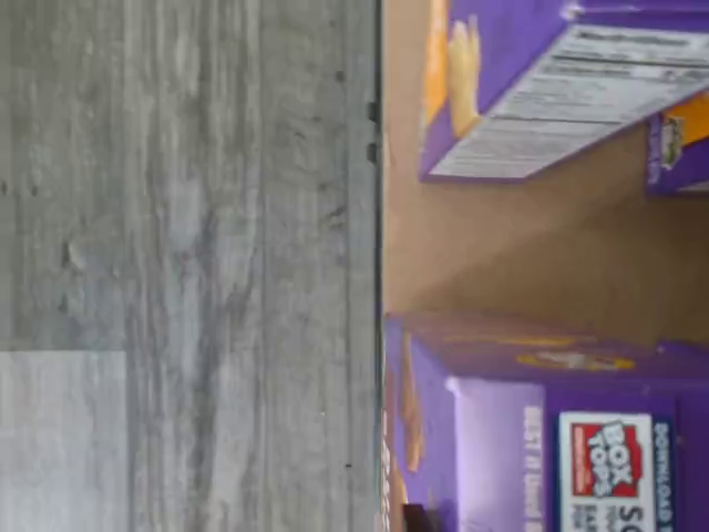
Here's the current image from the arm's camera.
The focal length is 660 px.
Of pixel [65, 119] and pixel [575, 254], which has the smaller depth? Answer: pixel [575, 254]
In this picture, how far from the camera is pixel [7, 147]? Answer: 14.5 inches
How far does pixel [398, 84] lie from the point of view of this shot? Answer: 12.2 inches
What depth does the camera see pixel [76, 244] at? Answer: 14.6 inches
What is the Euclidean distance between pixel [65, 119] and pixel [58, 202]? Answer: 1.8 inches
